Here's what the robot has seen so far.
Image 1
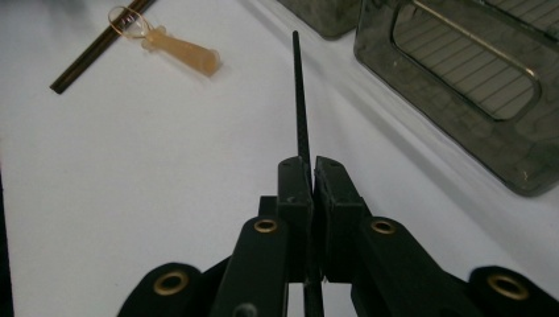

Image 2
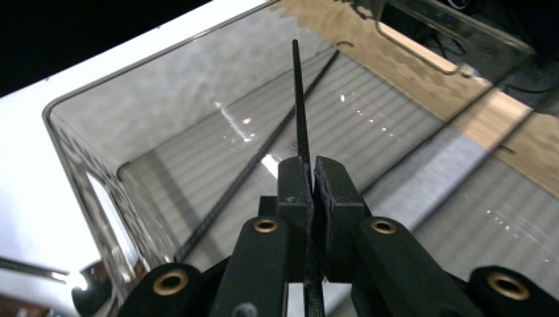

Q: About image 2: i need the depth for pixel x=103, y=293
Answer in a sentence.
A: The camera is 0.172 metres from pixel x=103, y=293.
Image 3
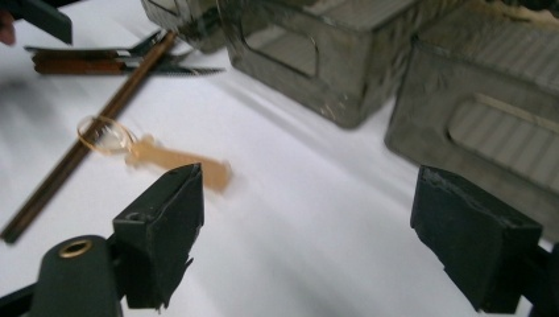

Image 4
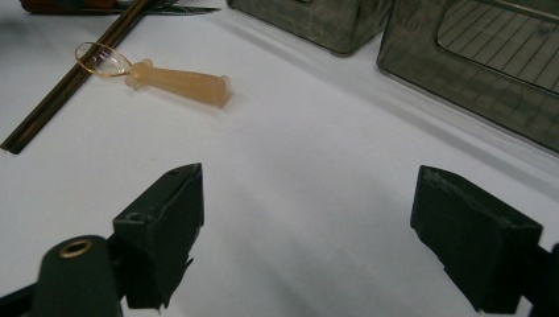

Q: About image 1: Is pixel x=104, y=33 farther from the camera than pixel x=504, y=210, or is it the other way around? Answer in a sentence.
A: Pixel x=104, y=33 is deeper.
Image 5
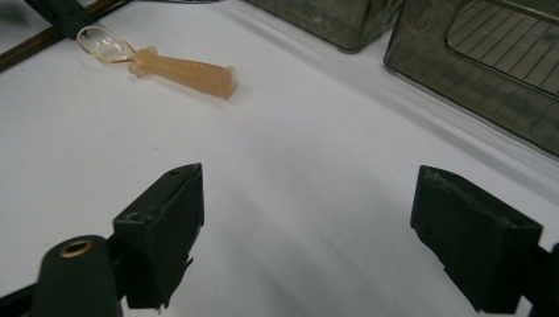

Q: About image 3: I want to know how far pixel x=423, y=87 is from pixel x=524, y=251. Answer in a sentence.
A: The distance is about 0.106 metres.
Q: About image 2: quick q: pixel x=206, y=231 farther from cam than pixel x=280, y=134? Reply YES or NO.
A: NO
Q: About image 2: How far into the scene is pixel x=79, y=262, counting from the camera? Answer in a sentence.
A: Its depth is about 0.194 metres.
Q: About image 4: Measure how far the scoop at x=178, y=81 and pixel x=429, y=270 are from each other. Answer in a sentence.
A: It's about 0.184 metres.
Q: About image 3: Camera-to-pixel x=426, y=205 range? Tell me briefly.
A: Looks like 0.089 metres.
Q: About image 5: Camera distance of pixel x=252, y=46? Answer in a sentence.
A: It's 0.229 metres away.
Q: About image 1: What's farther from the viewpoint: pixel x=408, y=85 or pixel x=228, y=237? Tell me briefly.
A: Pixel x=408, y=85.
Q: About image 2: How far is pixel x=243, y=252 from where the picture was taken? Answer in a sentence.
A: The camera is 0.060 metres from pixel x=243, y=252.
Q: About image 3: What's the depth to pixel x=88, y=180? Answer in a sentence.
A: It's about 0.205 metres away.
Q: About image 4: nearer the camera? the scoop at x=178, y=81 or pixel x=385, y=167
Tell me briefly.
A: Pixel x=385, y=167, it seems.
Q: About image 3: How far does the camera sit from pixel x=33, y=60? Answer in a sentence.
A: It's 0.310 metres away.
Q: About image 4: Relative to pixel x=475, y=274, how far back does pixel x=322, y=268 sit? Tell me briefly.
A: Estimated 0.055 metres.
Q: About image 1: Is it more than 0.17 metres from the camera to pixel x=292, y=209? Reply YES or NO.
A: NO
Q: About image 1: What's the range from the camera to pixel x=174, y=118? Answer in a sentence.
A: It's about 0.212 metres away.
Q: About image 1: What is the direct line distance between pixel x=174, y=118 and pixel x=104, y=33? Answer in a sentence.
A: It comes to 0.137 metres.
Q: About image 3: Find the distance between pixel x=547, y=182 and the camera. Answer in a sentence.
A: It's roughly 0.169 metres from the lens.
